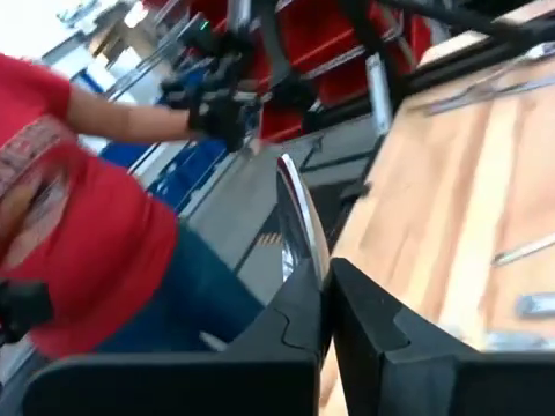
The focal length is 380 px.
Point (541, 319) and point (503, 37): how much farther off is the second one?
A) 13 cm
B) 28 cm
B
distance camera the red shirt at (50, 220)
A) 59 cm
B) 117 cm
A
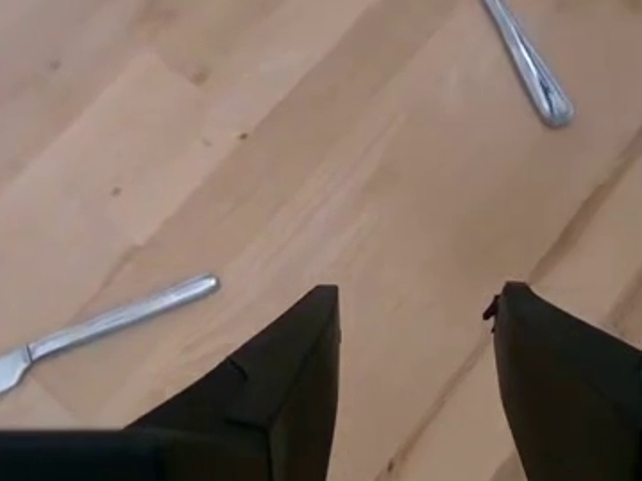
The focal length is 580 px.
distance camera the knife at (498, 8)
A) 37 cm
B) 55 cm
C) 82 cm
A
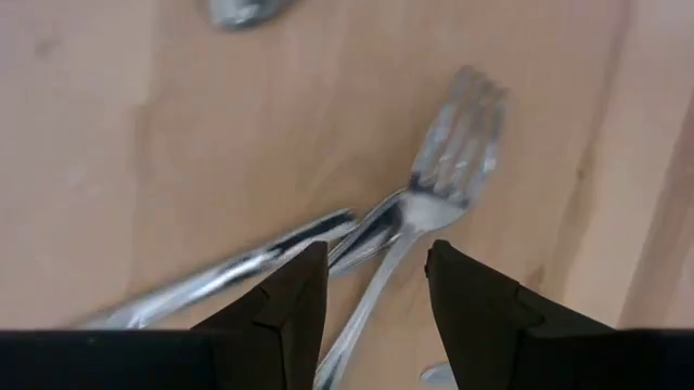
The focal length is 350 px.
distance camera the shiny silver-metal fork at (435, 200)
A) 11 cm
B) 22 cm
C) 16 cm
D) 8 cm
C
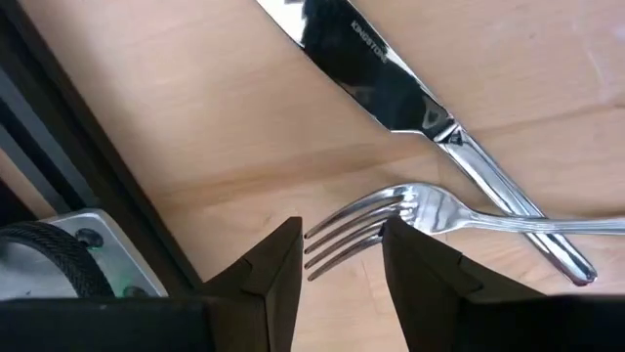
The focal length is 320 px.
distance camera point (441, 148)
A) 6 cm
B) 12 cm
B
